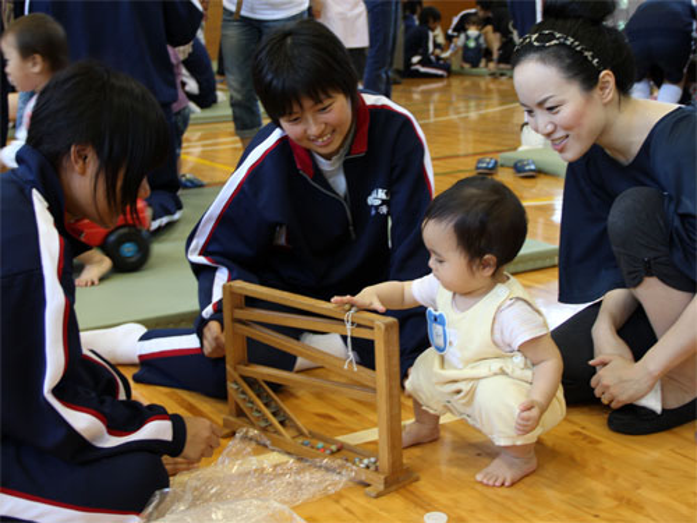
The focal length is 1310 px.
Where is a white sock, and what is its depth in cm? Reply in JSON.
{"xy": [115, 342], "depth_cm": 321.2}
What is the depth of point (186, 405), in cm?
302.2
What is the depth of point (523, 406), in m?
2.532
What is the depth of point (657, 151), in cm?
273.3
